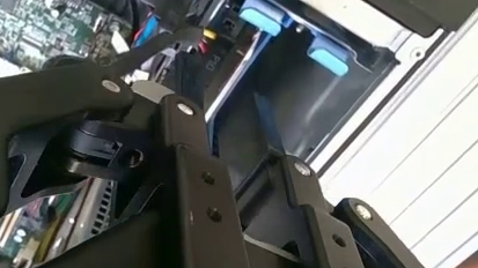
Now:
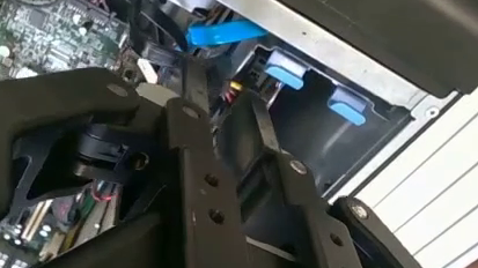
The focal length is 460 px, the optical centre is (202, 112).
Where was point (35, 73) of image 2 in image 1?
[8, 63]
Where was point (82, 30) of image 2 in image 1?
[55, 14]
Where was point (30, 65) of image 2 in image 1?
[1, 53]
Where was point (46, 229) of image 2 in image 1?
[21, 234]
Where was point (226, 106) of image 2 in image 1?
[200, 58]
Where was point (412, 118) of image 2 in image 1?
[397, 62]
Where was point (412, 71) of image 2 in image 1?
[395, 5]
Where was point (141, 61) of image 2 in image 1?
[114, 38]
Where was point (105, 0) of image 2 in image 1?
out of view
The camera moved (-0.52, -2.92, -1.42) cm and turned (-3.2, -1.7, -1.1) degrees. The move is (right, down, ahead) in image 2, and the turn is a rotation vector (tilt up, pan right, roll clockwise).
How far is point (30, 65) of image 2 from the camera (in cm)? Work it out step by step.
Same point in image 1: (1, 53)
Lens distortion: small
Corrected for the turn = (1, 53) rotated by (3.2, 1.7, 1.1) degrees = (17, 24)
Parallax in y = 24 − 65 = -41 px
Pixels from centre = 24 − 112 = -88 px
Depth = (focal length × move down − pixels from centre × move ahead) ÷ parallax = (460 × (-2.92) − (-88) × (-1.42)) ÷ (-41) = (-1343.2 − 124.96) ÷ (-41) = -1468.16 ÷ (-41) = 35.8 cm
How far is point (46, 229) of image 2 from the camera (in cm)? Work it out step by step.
Same point in image 1: (21, 234)
Lens distortion: small
Corrected for the turn = (21, 234) rotated by (3.2, 1.7, 1.1) degrees = (37, 202)
Parallax in y = 202 − 229 = -27 px
Pixels from centre = 202 − 112 = 90 px
Depth = (focal length × move down − pixels from centre × move ahead) ÷ parallax = (460 × (-2.92) − 90 × (-1.42)) ÷ (-27) = (-1343.2 − (-127.8)) ÷ (-27) = -1215.4 ÷ (-27) = 45.0 cm
